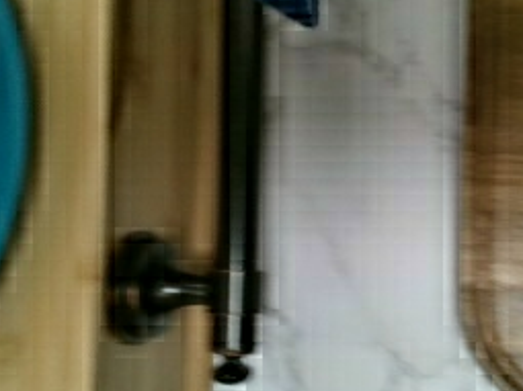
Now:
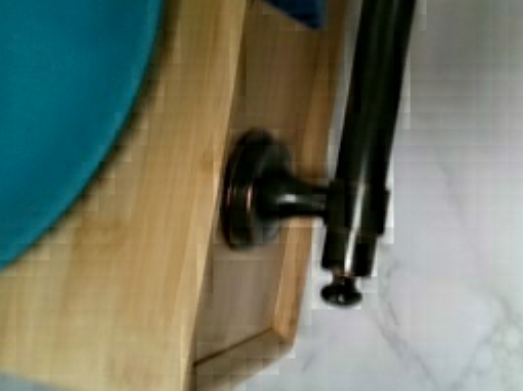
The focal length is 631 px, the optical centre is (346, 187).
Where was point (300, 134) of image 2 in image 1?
[187, 231]
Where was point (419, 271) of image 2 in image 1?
[316, 338]
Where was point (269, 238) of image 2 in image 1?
[158, 332]
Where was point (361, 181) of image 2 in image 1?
[232, 268]
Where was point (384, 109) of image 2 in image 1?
[248, 203]
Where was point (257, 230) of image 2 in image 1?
[143, 327]
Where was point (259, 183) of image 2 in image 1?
[144, 281]
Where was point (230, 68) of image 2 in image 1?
[101, 188]
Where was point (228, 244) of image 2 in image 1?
[120, 342]
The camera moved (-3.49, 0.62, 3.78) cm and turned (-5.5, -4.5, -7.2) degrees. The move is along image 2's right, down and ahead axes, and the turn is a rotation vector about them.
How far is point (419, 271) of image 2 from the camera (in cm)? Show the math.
In image 1: (316, 338)
Lens distortion: small
Without the rotation = (316, 338) rotated by (5.5, 4.5, 7.2) degrees = (351, 273)
Disparity in x = 351 - 419 = -68 px
Pixels from centre = 351 - 346 = 5 px
Depth = (focal length · move right - pixels from centre · move ahead) / disparity = (631 · (-3.49) - 5 · 3.78) / (-68) = (-2202.19 - 18.9) / (-68) = -2221.09 / (-68) = 32.7 cm
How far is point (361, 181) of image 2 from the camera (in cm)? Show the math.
In image 1: (232, 268)
Lens distortion: small
Without the rotation = (232, 268) rotated by (5.5, 4.5, 7.2) degrees = (278, 195)
Disparity in x = 278 - 361 = -83 px
Pixels from centre = 278 - 346 = -68 px
Depth = (focal length · move right - pixels from centre · move ahead) / disparity = (631 · (-3.49) - (-68) · 3.78) / (-83) = (-2202.19 - (-257.04)) / (-83) = -1945.15 / (-83) = 23.4 cm
